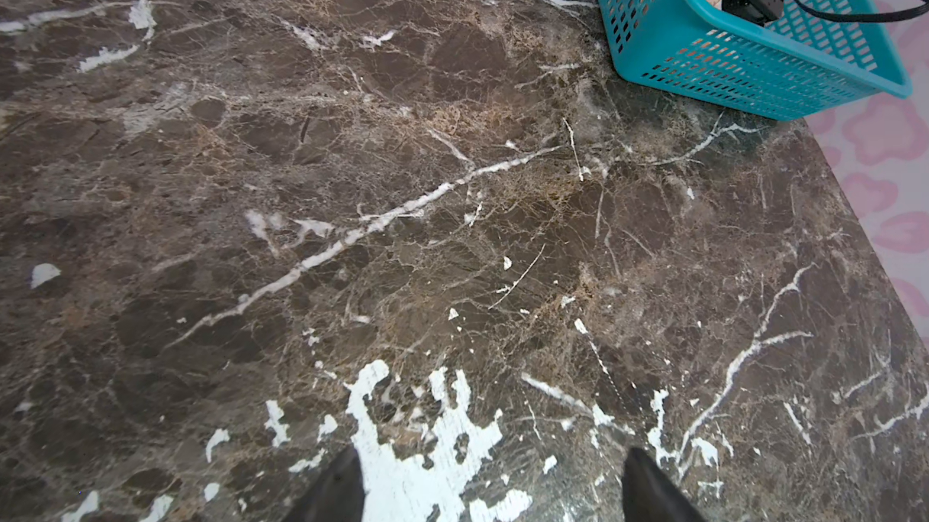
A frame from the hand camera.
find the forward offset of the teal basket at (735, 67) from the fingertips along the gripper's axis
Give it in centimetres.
Close to 32.2 centimetres.

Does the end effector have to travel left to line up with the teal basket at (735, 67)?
nope

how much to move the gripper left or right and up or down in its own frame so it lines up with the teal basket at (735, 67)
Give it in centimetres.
Shift 22.7 centimetres to the right and 6.0 centimetres up.

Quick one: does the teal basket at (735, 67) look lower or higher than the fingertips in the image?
In the image, the teal basket at (735, 67) appears higher than the fingertips.

